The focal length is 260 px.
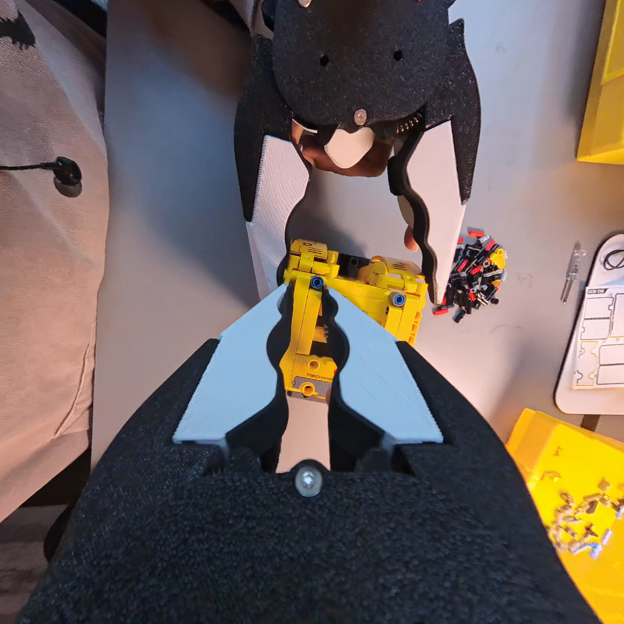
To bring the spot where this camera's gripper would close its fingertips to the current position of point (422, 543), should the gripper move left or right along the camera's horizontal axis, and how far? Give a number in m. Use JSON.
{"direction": "right", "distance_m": 0.019}

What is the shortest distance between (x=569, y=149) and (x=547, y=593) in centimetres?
39.9

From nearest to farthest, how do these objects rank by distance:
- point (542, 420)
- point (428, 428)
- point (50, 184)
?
point (428, 428) → point (50, 184) → point (542, 420)

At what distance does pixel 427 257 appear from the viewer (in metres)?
0.160

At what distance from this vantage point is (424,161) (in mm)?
130

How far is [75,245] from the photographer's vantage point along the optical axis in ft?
0.576

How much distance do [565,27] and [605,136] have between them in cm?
11.6

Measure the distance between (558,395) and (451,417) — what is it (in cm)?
39.1

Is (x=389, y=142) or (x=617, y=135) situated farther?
(x=617, y=135)

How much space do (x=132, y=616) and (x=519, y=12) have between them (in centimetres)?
43.9

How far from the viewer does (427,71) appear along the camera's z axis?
0.360 ft

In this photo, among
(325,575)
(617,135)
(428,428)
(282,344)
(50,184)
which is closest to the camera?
(325,575)

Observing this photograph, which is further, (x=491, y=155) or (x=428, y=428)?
(x=491, y=155)

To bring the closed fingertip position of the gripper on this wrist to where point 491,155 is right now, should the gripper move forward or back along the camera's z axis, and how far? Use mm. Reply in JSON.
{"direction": "forward", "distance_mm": 111}

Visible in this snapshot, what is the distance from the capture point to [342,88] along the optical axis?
4.38 inches

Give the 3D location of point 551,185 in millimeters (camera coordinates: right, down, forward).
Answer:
(258, -137, 282)

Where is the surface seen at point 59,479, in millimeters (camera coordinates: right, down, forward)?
(-280, 186, 291)

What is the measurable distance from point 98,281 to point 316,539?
0.251 metres

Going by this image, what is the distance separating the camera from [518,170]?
27.2 cm

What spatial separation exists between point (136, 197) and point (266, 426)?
23.5 centimetres

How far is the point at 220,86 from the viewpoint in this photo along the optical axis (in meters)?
0.212

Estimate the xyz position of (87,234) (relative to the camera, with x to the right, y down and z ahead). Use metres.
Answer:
(-0.159, -0.055, 0.185)

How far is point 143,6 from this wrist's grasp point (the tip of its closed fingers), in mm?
250

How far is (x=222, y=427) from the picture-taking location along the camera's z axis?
2.57 inches

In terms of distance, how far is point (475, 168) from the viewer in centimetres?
26.4

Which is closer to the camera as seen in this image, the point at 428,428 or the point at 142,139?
the point at 428,428

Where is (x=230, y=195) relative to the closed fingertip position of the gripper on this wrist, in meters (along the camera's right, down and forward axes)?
(-0.071, -0.087, 0.076)
